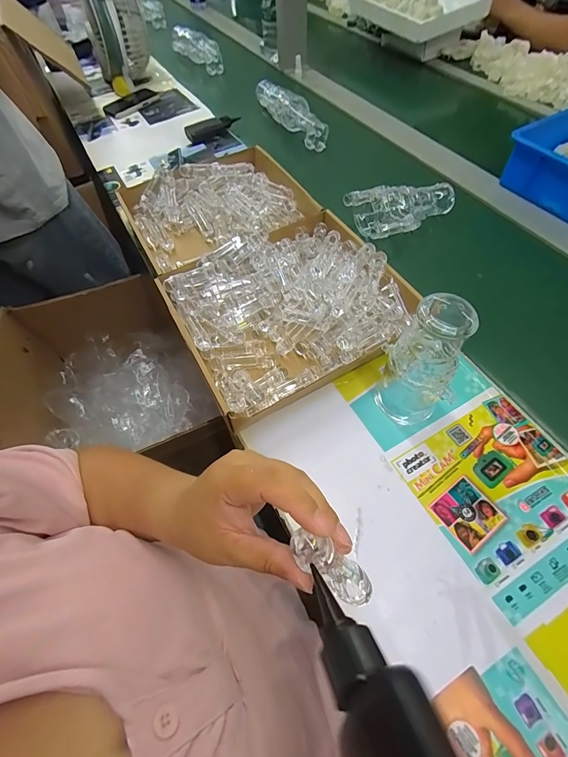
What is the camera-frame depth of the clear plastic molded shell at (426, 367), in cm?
38.9
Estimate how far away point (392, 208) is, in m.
0.610
